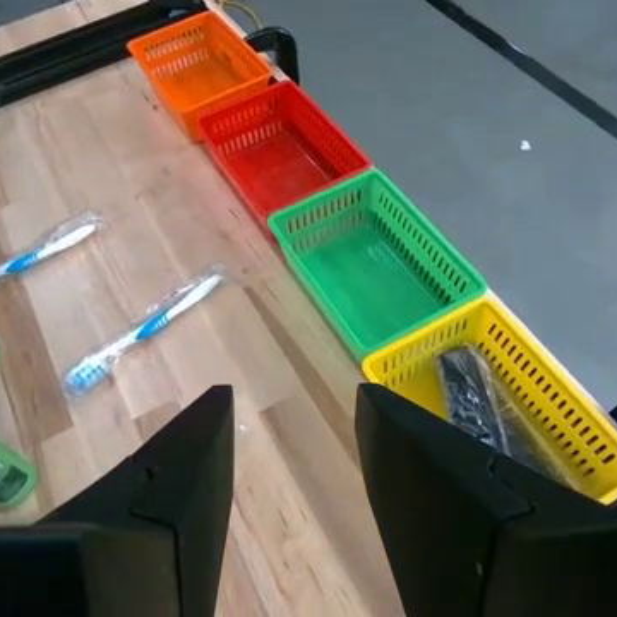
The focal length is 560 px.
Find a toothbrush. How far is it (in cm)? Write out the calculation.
Position in the image: (86, 376)
Endpoints: (67, 389), (222, 273)
Size in the image = sqrt((222 - 67)^2 + (389 - 273)^2) = 194 px
Physical size ≈ 16.8 cm
Distance = focal length * physical size / size in the image = 560 * 16.8 / 194 = 48.5 cm
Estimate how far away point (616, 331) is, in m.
1.341
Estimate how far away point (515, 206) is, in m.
1.585
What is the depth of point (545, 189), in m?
1.609
